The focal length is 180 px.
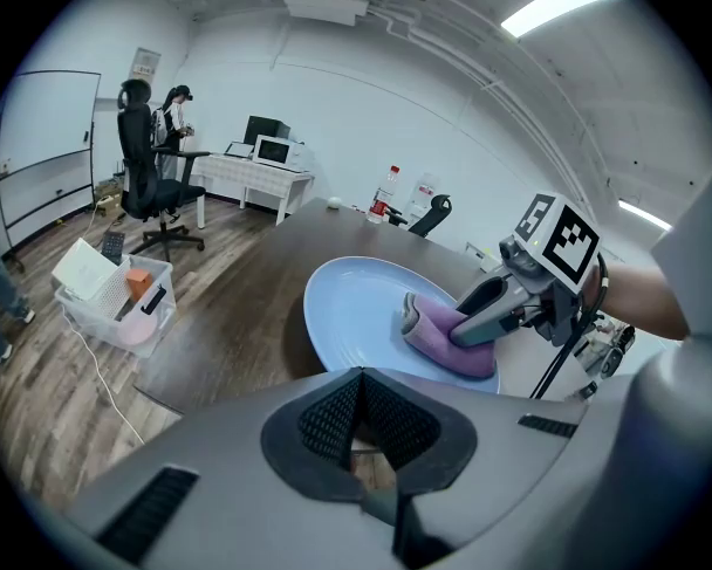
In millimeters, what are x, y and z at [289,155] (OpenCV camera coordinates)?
(-607, -1188, 1345)

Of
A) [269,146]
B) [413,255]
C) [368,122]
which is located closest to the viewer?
[413,255]

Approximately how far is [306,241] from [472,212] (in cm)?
321.7

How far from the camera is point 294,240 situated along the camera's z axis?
316 mm

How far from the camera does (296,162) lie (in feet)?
4.588

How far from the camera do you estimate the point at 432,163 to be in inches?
85.21

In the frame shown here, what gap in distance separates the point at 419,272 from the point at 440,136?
2.829 meters

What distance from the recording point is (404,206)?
98.12 inches

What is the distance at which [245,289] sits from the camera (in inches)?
7.11

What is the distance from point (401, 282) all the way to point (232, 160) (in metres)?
1.881

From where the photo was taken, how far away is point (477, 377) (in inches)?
6.73

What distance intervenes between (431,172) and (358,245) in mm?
2649

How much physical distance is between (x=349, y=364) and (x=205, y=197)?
369.2 cm

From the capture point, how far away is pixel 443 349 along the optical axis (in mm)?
174

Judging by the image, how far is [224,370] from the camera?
11.0 centimetres

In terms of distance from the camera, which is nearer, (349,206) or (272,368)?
(272,368)

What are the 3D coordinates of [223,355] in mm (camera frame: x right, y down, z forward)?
(-107, 57, 118)

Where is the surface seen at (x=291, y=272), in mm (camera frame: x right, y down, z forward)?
(-90, -18, 237)

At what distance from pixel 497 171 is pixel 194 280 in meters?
4.144

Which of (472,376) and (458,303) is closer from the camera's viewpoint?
(472,376)

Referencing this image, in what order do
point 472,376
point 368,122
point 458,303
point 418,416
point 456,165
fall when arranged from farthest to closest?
1. point 456,165
2. point 368,122
3. point 458,303
4. point 472,376
5. point 418,416

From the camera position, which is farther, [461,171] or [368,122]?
[461,171]

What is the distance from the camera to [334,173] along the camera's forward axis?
225.7 cm
